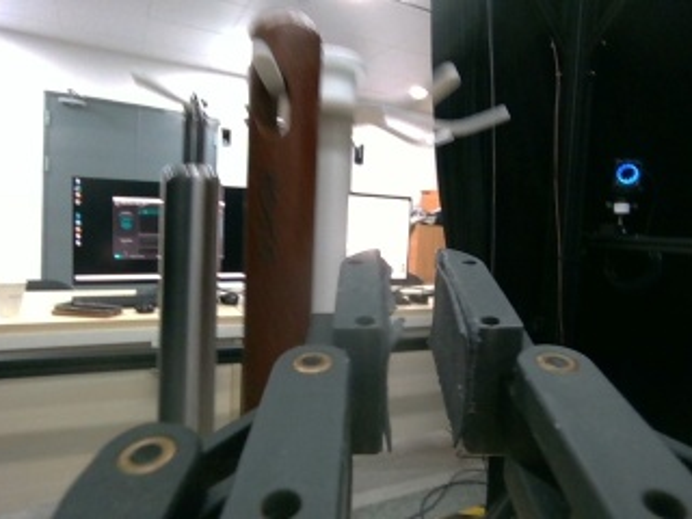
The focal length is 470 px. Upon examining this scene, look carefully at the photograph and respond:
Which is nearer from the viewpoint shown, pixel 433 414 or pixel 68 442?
pixel 68 442

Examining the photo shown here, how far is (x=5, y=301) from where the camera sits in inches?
49.72

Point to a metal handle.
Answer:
[189, 293]

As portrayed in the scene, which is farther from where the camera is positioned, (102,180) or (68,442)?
(102,180)

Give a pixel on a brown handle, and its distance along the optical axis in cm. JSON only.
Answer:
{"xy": [280, 217], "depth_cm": 12.0}

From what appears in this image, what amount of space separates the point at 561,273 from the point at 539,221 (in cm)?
16.3

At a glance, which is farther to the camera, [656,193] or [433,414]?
[433,414]

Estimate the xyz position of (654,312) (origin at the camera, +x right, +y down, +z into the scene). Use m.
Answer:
(0.836, 0.144, 1.231)

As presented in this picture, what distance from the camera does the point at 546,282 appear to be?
1372 mm

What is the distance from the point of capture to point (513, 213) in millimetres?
1333

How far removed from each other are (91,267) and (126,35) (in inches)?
110.67

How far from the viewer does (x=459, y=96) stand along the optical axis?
1.733m

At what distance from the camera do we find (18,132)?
3.480 metres

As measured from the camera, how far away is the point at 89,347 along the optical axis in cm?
97.2

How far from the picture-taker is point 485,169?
179.0cm

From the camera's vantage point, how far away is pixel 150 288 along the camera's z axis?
5.300 feet

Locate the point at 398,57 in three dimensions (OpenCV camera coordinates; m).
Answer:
(0.428, -1.626, 3.735)

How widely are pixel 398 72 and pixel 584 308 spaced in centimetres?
312.0

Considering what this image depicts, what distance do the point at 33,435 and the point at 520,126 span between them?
5.049ft
